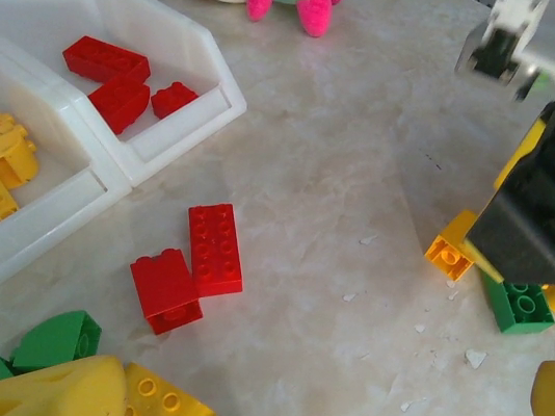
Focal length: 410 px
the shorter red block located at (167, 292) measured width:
0.03 metres
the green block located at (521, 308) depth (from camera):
0.29 metres
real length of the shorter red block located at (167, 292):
0.05 metres
